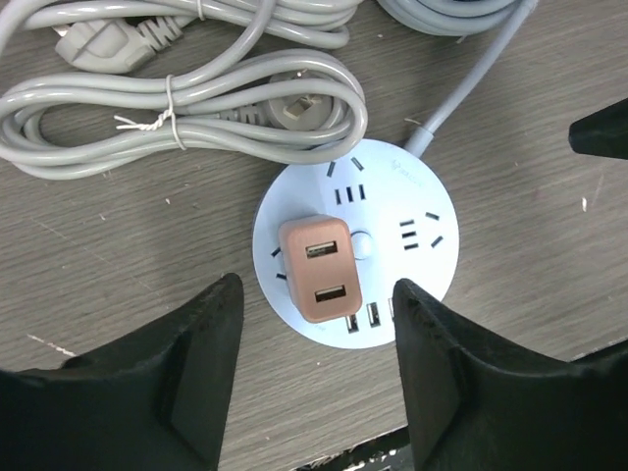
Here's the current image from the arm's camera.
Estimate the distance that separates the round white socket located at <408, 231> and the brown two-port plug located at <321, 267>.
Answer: Around 7.0 centimetres
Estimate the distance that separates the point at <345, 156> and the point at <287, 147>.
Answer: Around 3.0 centimetres
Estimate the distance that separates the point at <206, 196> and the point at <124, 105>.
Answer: Around 6.0 centimetres
